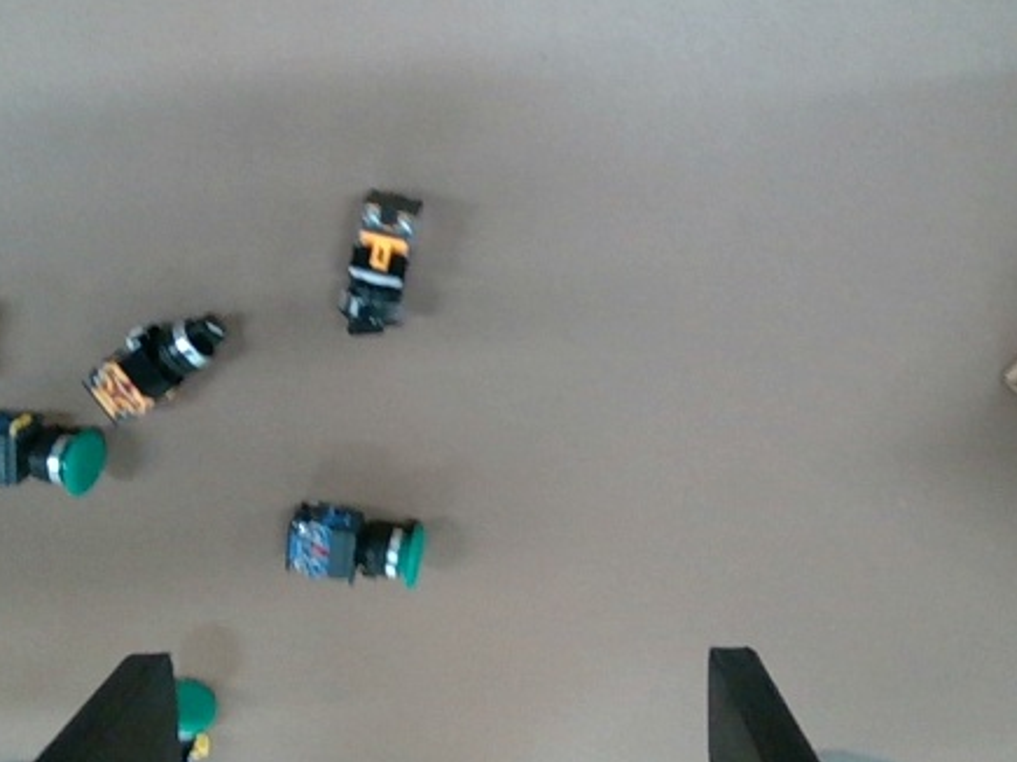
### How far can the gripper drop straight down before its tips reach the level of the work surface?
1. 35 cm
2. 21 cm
1

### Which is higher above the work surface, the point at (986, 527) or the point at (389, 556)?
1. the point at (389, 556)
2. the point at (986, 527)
1

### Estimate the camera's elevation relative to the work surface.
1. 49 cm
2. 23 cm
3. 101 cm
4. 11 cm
1

